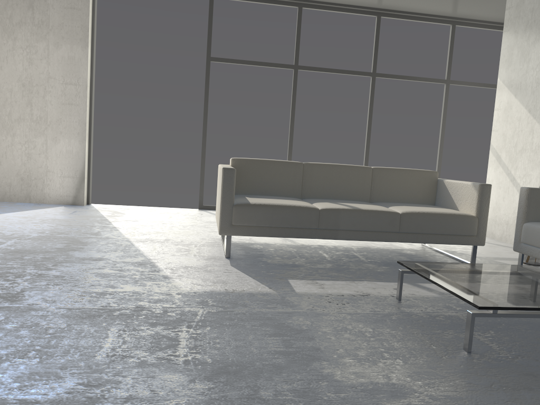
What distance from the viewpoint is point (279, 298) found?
227cm

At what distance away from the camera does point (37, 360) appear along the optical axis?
57.6 inches

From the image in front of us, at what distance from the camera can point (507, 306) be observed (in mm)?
1733

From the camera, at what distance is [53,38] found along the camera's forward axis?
16.3 feet

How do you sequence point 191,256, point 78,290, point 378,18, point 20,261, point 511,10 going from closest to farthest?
point 78,290, point 20,261, point 191,256, point 511,10, point 378,18

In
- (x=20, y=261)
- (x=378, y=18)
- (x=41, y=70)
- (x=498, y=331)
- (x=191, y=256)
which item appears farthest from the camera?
(x=378, y=18)

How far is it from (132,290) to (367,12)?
182 inches

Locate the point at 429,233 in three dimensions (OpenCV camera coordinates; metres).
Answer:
(1.10, 0.21, 3.22)

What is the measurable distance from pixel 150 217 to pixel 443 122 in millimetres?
3744

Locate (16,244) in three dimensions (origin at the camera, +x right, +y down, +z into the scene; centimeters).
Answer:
(-166, 27, 306)

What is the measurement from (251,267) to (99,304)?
1057 millimetres

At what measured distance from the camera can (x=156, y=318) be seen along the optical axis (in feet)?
6.22

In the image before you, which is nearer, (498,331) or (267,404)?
(267,404)

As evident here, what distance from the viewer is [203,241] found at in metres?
3.57

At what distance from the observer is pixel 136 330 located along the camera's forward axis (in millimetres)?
1753

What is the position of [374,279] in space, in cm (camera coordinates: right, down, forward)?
(62, 45, 277)

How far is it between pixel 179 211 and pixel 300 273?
109 inches

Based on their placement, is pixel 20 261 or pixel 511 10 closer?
pixel 20 261

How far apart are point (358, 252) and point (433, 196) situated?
852 millimetres

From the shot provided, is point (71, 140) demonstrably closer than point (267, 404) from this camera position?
No

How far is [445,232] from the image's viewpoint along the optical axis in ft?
10.6

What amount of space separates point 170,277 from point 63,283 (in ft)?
1.73

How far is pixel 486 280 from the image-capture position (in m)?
2.12
